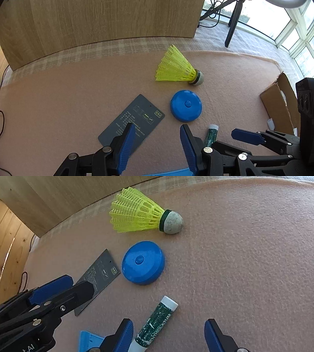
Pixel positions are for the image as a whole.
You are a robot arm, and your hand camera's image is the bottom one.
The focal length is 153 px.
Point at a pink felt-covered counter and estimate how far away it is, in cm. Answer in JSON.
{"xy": [254, 249], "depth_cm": 13.6}
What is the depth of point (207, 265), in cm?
15.0
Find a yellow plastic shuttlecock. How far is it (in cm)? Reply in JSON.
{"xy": [142, 214], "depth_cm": 16.0}
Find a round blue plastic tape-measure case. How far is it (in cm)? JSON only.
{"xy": [144, 263], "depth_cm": 16.3}
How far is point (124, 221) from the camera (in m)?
0.17
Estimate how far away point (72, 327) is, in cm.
19.5
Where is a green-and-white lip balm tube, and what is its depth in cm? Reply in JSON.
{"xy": [155, 328], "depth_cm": 13.7}
